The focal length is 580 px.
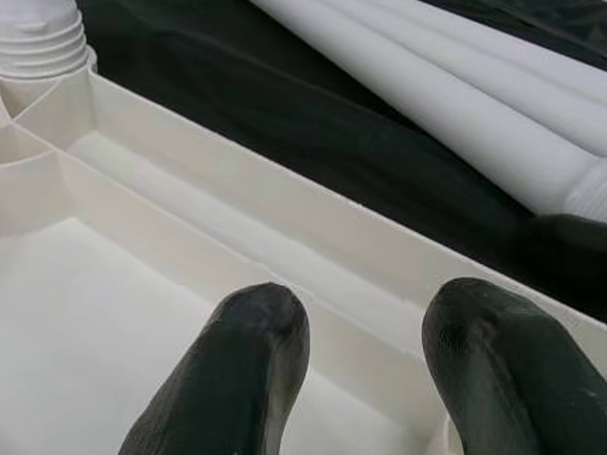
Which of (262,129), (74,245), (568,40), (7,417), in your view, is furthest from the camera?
(568,40)

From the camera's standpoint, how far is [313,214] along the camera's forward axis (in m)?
0.236

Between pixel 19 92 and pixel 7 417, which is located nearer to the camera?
pixel 7 417

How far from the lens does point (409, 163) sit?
0.972ft

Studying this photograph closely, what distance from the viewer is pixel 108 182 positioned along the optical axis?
22.7cm

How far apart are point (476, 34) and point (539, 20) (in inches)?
6.04

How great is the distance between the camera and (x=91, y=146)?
30.1cm

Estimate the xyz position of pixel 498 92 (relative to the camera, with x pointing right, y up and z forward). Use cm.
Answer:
(10.8, 7.4, 31.7)

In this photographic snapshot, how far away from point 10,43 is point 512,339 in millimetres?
291

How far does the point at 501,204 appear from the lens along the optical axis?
0.919 ft

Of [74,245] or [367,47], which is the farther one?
[367,47]

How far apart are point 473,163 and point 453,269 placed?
11.4cm

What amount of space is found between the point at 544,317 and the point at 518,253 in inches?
7.19

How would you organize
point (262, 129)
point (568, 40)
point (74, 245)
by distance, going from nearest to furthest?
point (74, 245), point (262, 129), point (568, 40)

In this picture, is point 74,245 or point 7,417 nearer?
point 7,417

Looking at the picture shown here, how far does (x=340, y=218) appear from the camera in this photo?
228 mm

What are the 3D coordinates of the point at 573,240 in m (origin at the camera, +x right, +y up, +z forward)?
(0.111, -0.005, 0.231)

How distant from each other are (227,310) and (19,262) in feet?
0.576

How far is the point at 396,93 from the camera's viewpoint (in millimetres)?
336

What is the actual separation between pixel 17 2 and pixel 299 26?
0.184 metres

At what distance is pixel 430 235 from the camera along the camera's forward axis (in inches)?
9.83

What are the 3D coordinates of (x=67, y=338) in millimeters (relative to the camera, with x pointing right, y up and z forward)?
(-81, -38, 198)

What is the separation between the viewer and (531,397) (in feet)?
0.208
